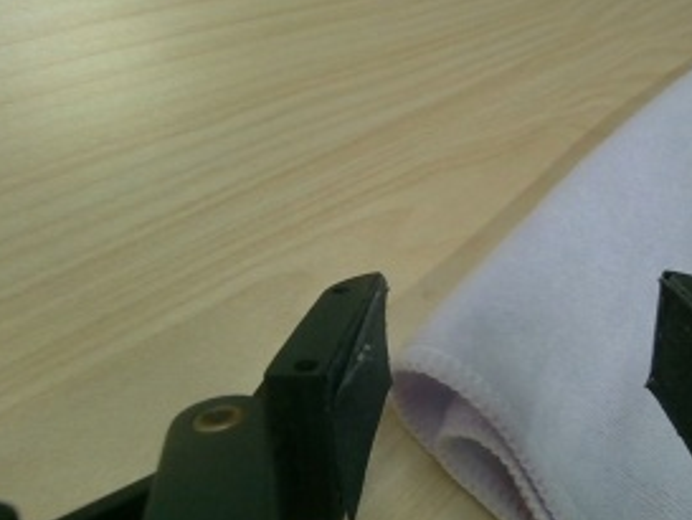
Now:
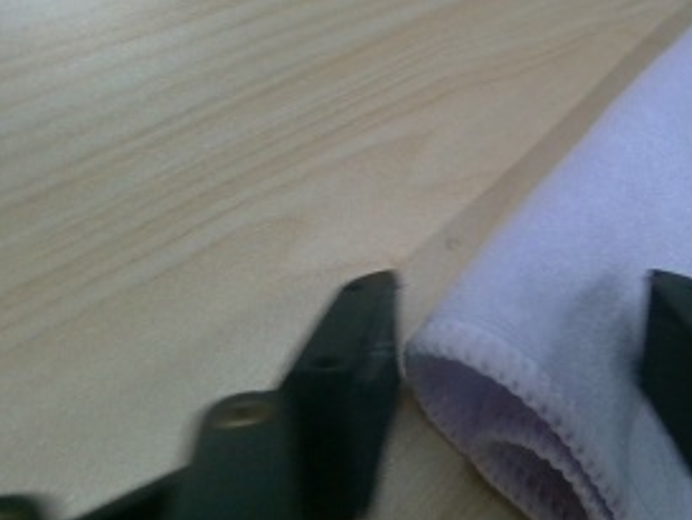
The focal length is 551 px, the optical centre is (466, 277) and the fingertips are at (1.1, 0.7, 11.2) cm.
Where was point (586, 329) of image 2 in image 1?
[525, 355]
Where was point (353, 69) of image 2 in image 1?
[352, 156]
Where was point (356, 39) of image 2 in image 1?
[355, 132]
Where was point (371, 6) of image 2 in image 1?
[367, 106]
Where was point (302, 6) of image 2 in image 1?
[313, 106]
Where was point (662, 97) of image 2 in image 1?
[595, 179]
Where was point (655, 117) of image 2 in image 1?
[588, 195]
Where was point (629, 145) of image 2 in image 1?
[566, 217]
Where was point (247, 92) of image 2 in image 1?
[268, 174]
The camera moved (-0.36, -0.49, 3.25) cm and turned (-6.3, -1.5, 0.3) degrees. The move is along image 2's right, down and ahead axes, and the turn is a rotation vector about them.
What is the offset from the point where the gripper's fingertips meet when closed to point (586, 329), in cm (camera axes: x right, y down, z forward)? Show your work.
Same point in image 1: (525, 355)
Lens distortion: small
With the camera's turn undone = (525, 355) rotated by (6.3, 1.5, -0.3) degrees = (539, 294)
Disparity in x = 539 - 586 = -47 px
Pixels from centre = 539 - 466 = 73 px
Depth = (focal length * move right - pixels from centre * move ahead) / disparity = (551 * (-0.36) - 73 * 3.25) / (-47) = (-198.36 - 237.25) / (-47) = -435.61 / (-47) = 9.3 cm
Right of the camera = (x - centre x) * depth / focal length = (586 - 466) * 9.3 / 551 = 2.0 cm
Down from the camera = (y - centre y) * depth / focal length = (329 - 277) * 9.3 / 551 = 0.9 cm
Offset = (right, down, depth) - fingertips = (2.0, 0.9, 9.3) - (1.1, 0.7, 11.2) = (0.9, 0.2, -1.9) cm
Between the fingers? yes
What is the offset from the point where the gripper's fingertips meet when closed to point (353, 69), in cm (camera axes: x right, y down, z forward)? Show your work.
Same point in image 1: (352, 156)
Lens distortion: small
With the camera's turn undone = (352, 156) rotated by (6.3, 1.5, -0.3) degrees = (363, 92)
Disparity in y = 92 - 69 = 23 px
Pixels from centre = 92 - 277 = -185 px
Depth = (focal length * move down - pixels from centre * move ahead) / disparity = (551 * (-0.49) - (-185) * 3.25) / 23 = (-269.99 - (-601.25)) / 23 = 331.26 / 23 = 14.4 cm
Right of the camera = (x - centre x) * depth / focal length = (353 - 466) * 14.4 / 551 = -3.0 cm
Down from the camera = (y - centre y) * depth / focal length = (69 - 277) * 14.4 / 551 = -5.4 cm
Offset = (right, down, depth) - fingertips = (-3.0, -5.4, 14.4) - (1.1, 0.7, 11.2) = (-4.1, -6.1, 3.2) cm
Between the fingers? no
